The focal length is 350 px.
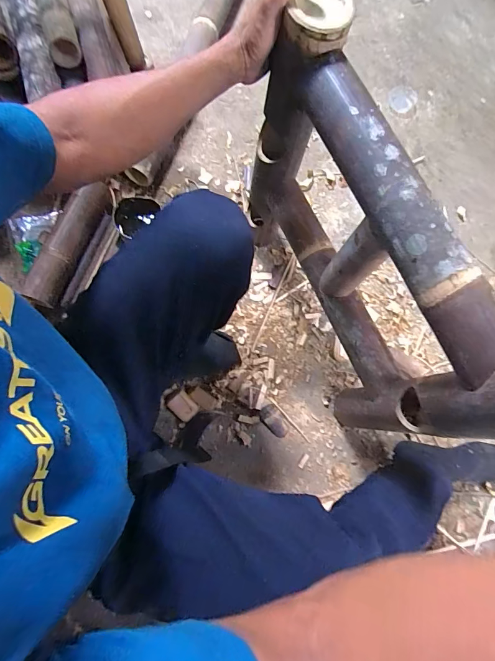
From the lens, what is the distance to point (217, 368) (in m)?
0.78

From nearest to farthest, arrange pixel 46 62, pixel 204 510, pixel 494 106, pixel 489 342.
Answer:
pixel 489 342
pixel 204 510
pixel 46 62
pixel 494 106

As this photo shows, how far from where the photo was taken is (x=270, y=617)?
0.23m

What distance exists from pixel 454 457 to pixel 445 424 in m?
0.37

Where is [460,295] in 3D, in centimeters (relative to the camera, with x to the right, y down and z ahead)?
(20.5, -3.4, 34.1)

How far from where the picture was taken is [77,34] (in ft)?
2.31

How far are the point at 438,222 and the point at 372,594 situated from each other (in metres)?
0.32

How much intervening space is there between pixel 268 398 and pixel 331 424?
152mm

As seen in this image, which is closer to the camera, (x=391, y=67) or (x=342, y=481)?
(x=342, y=481)

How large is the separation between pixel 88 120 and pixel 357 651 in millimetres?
495

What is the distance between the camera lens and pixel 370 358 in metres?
0.57

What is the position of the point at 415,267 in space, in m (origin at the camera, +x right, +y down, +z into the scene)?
(0.173, -0.064, 0.365)

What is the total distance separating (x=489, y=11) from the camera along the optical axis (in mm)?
1087

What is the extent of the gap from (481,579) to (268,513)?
29.9 centimetres

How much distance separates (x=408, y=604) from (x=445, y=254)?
0.29m

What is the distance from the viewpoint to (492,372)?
1.088 feet

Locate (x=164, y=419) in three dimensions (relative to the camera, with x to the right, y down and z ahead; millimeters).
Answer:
(-172, 184, 735)

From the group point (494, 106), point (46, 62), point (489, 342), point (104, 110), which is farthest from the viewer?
point (494, 106)

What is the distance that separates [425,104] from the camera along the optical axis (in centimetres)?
99.2

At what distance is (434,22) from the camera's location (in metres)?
1.06

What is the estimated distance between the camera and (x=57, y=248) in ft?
2.41

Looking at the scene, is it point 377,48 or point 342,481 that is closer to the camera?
point 342,481

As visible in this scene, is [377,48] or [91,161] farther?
[377,48]
